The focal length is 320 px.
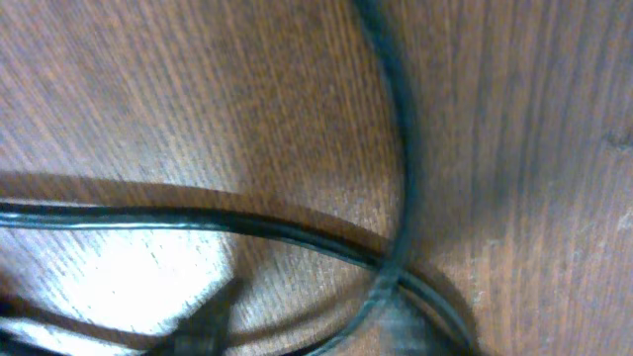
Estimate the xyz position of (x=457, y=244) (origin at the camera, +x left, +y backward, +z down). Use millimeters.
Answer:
(-44, -97, 20)

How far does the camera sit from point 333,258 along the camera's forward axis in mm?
94

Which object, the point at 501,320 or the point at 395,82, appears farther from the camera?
the point at 501,320

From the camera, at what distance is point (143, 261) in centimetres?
8.8

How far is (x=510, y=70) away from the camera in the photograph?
7.6 cm

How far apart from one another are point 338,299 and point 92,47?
0.092m

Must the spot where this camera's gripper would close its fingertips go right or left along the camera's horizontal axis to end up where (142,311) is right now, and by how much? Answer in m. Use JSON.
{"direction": "left", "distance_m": 0.051}

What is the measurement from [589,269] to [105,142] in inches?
5.97

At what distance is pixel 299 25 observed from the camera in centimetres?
6.7

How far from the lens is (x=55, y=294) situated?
0.293 ft

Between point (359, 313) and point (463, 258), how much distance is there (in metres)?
0.038

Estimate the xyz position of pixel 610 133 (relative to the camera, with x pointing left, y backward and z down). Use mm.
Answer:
(-81, -86, -12)

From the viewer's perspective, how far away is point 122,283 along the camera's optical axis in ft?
0.296

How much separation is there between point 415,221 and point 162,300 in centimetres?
7.8

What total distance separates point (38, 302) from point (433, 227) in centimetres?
11.5

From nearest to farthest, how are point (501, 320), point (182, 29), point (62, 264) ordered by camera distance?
1. point (182, 29)
2. point (62, 264)
3. point (501, 320)

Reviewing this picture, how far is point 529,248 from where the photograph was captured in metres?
0.101

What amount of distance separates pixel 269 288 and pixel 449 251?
0.056 metres

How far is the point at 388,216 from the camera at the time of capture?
0.295 feet

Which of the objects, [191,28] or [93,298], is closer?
[191,28]

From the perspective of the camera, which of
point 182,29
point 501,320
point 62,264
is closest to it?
point 182,29

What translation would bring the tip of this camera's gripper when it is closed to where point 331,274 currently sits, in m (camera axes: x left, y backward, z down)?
(-0.006, -0.002, -0.006)

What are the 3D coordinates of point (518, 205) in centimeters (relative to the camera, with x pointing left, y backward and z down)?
(-6.0, -9.3, 0.8)

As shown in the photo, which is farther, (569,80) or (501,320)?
(501,320)

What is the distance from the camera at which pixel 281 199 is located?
8.4cm

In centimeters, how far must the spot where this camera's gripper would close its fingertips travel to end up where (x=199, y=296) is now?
3.4

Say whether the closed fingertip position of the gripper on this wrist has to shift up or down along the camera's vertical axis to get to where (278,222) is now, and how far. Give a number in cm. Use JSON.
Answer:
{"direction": "up", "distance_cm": 2.3}
